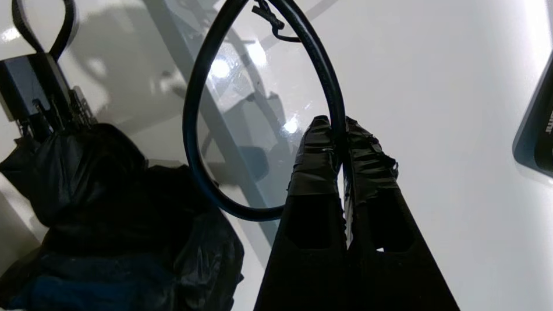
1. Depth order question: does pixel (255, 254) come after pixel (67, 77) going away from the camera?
yes
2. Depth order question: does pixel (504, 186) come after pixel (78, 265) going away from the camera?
yes
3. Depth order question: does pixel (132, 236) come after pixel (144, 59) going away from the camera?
no
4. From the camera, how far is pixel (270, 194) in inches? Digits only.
12.5
